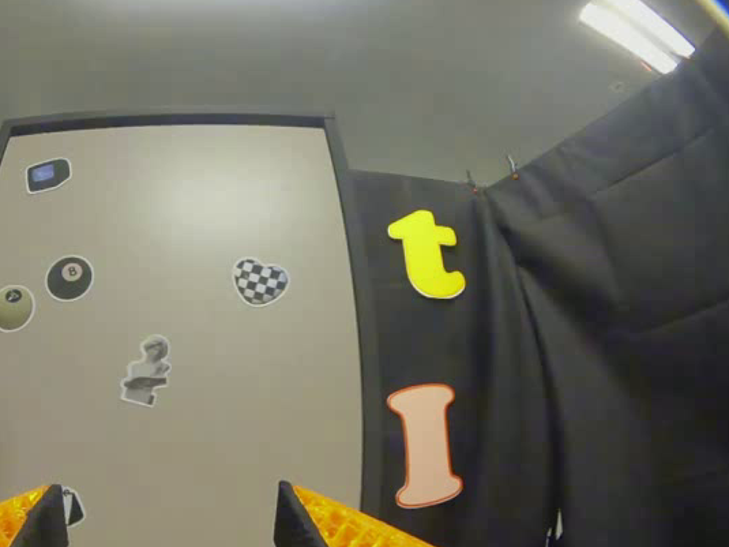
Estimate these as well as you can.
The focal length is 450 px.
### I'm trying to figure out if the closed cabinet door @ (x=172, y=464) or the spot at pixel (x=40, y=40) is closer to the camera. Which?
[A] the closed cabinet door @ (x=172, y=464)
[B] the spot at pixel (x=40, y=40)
[A]

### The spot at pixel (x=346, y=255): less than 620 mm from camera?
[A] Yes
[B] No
[A]

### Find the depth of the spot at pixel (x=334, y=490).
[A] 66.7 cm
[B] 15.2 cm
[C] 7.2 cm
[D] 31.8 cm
[D]

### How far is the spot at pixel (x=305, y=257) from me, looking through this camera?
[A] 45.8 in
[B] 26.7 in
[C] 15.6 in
[C]

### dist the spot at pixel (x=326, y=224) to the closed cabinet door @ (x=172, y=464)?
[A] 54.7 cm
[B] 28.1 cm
[B]

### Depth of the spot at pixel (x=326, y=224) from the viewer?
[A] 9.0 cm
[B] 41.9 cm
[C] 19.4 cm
[B]

